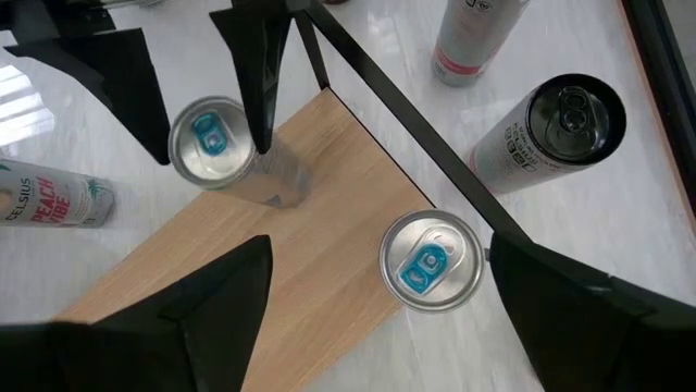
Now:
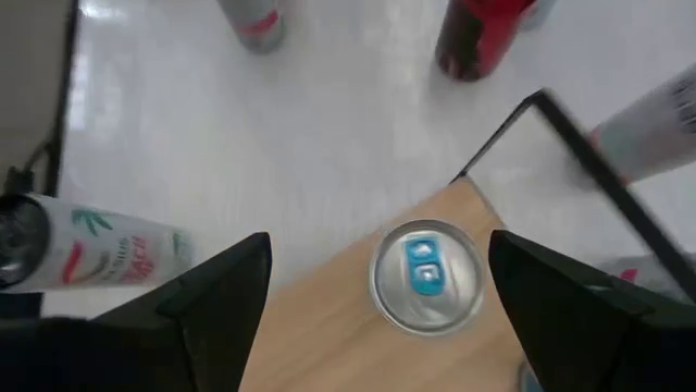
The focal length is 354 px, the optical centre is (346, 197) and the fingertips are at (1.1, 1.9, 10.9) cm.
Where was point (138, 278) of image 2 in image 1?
[53, 215]
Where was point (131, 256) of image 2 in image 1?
[37, 194]
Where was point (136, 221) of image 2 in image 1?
[40, 168]
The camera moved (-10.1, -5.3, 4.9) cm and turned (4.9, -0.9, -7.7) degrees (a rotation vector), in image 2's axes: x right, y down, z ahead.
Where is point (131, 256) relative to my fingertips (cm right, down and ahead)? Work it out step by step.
Same point in image 1: (37, 194)
Lens distortion: small
Without the rotation = (37, 194) rotated by (-4.9, 0.9, 7.7) degrees = (48, 184)
Shift in x = 48 - 131 = -83 px
Pixels from centre = 48 - 346 = -298 px
Depth = (focal length × move right - pixels from centre × move ahead) / shift = (354 × (-10.1) - (-298) × 4.9) / (-83) = (-3575.4 - (-1460.2)) / (-83) = -2115.2 / (-83) = 25.5 cm
Right of the camera ≈ -15.7 cm
Down from the camera ≈ 4.3 cm
Offset = (right, down, depth) - fingertips = (-15.7, 4.3, 25.5) - (1.1, 1.9, 10.9) = (-16.8, 2.4, 14.6) cm
If I closed now, would that point be between the fingertips? no
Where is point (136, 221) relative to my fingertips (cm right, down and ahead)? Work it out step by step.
Same point in image 1: (40, 168)
Lens distortion: small
Without the rotation = (40, 168) rotated by (-4.9, 0.9, 7.7) degrees = (56, 159)
Shift in x = 56 - 136 = -80 px
Pixels from centre = 56 - 346 = -290 px
Depth = (focal length × move right - pixels from centre × move ahead) / shift = (354 × (-10.1) - (-290) × 4.9) / (-80) = (-3575.4 - (-1421)) / (-80) = -2154.4 / (-80) = 26.9 cm
Right of the camera ≈ -16.1 cm
Down from the camera ≈ 1.9 cm
Offset = (right, down, depth) - fingertips = (-16.1, 1.9, 26.9) - (1.1, 1.9, 10.9) = (-17.2, 0.0, 16.0) cm
If I closed now, would that point be between the fingertips? no
